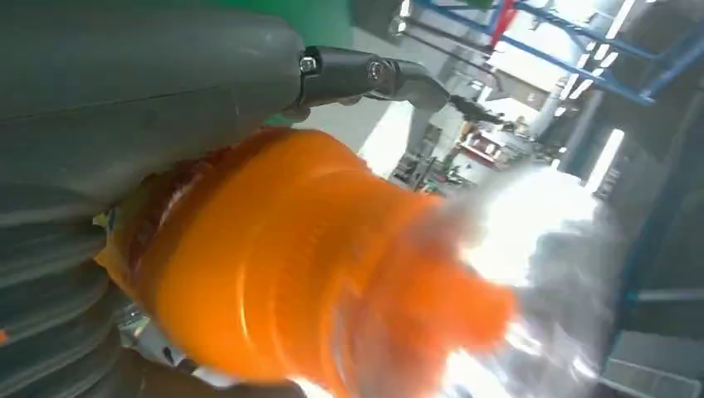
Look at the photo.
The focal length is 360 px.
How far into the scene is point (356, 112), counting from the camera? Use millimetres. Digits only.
1436
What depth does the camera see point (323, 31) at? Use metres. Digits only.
0.707
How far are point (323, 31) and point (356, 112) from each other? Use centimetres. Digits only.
73.2
